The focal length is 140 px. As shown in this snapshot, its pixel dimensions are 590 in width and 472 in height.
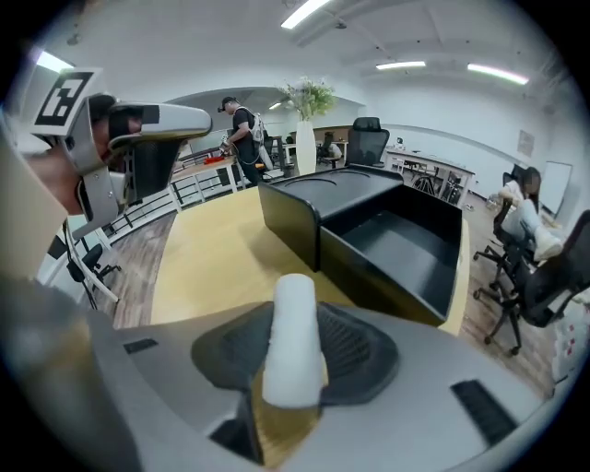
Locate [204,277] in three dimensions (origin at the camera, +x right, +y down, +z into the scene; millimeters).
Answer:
(-136, 65, 180)

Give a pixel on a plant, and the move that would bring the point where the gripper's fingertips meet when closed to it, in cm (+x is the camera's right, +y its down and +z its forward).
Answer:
(306, 147), offset (4.5, -35.9, 33.3)

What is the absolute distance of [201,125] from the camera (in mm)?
101

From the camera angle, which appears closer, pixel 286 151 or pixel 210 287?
pixel 210 287

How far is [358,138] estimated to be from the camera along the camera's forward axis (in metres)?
1.381

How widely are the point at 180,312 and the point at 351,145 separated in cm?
197.9

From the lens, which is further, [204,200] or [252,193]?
[204,200]

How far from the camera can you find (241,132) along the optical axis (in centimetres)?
142.6

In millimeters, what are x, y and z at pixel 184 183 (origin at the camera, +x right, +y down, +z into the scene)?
(-2544, -1162, 2597)

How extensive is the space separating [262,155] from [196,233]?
1.947 meters

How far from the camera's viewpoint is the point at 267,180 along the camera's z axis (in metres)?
2.932

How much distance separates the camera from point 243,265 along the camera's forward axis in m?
0.198

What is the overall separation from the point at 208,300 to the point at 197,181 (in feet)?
9.337

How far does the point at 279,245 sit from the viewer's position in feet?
0.748

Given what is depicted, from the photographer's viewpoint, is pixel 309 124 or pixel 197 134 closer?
pixel 197 134

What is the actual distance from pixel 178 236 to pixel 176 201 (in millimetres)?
1924

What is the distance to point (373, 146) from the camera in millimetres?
1280

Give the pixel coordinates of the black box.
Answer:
(398, 241)

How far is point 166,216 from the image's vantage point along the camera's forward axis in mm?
2243
